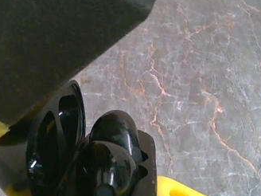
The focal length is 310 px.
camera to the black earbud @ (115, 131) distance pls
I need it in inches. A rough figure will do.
3 inches.

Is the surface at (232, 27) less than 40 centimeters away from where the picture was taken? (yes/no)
No.

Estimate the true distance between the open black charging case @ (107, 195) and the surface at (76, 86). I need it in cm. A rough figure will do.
4 centimeters.

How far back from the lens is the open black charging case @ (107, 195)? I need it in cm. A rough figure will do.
6 centimeters.

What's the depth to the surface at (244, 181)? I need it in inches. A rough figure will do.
12 inches.

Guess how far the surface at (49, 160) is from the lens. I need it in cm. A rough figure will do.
7 centimeters.

